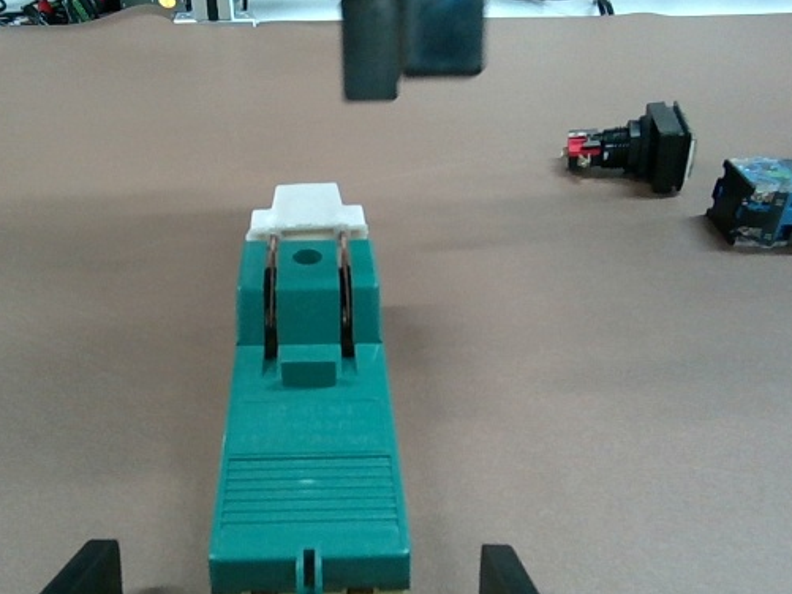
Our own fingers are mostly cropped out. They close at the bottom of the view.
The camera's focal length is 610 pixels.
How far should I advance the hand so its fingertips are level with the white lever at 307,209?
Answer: Estimated 5.0 centimeters.
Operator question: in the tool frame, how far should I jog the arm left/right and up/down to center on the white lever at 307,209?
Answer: It's 0.1 centimeters left and 10.5 centimeters up in the gripper's frame.
